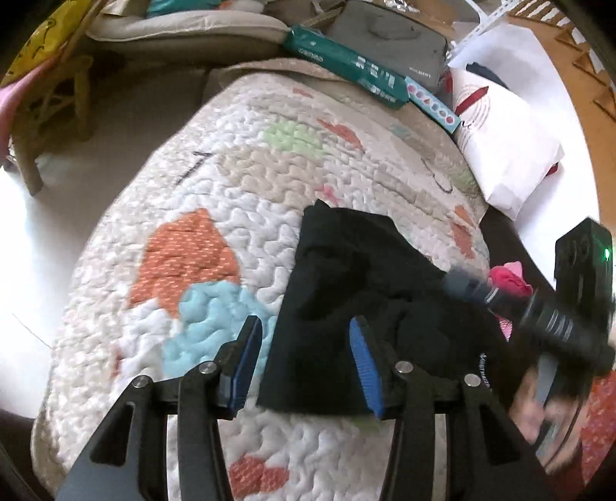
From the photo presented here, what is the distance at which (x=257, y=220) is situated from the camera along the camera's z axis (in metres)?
0.207

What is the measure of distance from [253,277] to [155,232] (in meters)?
0.093

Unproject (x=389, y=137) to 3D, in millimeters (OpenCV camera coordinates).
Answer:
(184, -271, 451)

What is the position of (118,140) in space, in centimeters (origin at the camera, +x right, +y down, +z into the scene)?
(-59.9, -38.1, 50.4)

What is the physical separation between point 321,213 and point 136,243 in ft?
0.545

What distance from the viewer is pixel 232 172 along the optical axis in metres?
0.219

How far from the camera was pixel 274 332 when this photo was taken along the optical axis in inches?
6.58

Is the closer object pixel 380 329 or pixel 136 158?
pixel 380 329

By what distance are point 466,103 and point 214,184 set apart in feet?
2.321

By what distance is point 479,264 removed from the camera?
0.408m

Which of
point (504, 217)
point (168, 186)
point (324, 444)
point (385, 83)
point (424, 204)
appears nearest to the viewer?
point (324, 444)

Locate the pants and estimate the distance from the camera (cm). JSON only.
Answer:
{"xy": [347, 293], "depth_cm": 19.7}

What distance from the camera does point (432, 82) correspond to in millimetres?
486

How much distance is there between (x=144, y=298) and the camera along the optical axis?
0.140 m

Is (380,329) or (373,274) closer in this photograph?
(380,329)

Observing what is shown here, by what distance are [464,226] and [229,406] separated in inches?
20.57

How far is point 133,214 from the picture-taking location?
0.173 metres

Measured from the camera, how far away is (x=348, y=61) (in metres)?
0.387
